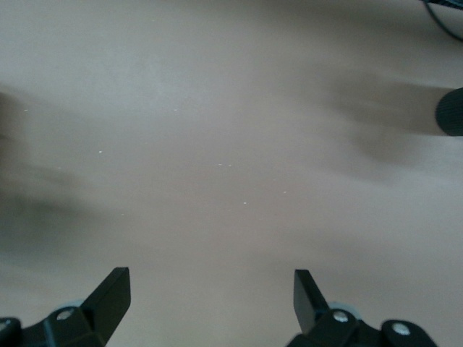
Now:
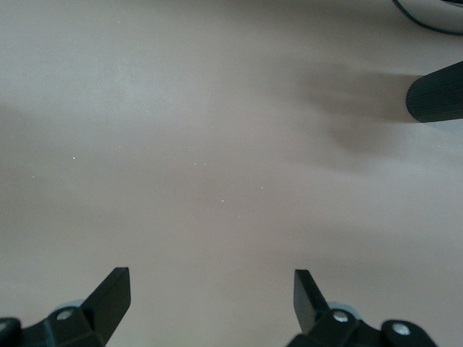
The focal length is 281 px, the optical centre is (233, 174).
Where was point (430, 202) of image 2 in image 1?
[453, 216]
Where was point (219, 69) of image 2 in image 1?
[250, 72]
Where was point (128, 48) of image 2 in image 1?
[161, 47]
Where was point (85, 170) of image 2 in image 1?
[111, 164]
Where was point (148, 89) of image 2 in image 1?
[178, 88]
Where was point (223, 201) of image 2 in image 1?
[245, 203]
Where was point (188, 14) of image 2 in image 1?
[222, 15]
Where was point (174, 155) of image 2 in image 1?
[200, 155]
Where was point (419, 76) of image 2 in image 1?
[451, 90]
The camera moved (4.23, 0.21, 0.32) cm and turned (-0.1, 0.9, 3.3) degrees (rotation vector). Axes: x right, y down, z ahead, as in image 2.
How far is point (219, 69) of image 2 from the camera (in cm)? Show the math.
Same point in image 1: (250, 72)
Lens distortion: small
With the camera's turn undone = (250, 72) rotated by (0.1, -0.9, -3.3) degrees = (240, 71)
Disparity in x = 240 - 219 = 21 px
Pixels from centre = 240 - 233 = 7 px
Depth = (focal length * move right - pixels from centre * move ahead) / disparity = (281 * 4.23 - 7 * 0.32) / 21 = (1188.63 - 2.24) / 21 = 1186.39 / 21 = 56.5 cm
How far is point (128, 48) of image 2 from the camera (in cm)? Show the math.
Same point in image 1: (161, 47)
Lens distortion: small
With the camera's turn undone = (161, 47) rotated by (0.1, -0.9, -3.3) degrees = (149, 50)
Disparity in x = 149 - 128 = 21 px
Pixels from centre = 149 - 233 = -84 px
Depth = (focal length * move right - pixels from centre * move ahead) / disparity = (281 * 4.23 - (-84) * 0.32) / 21 = (1188.63 - (-26.88)) / 21 = 1215.51 / 21 = 57.9 cm
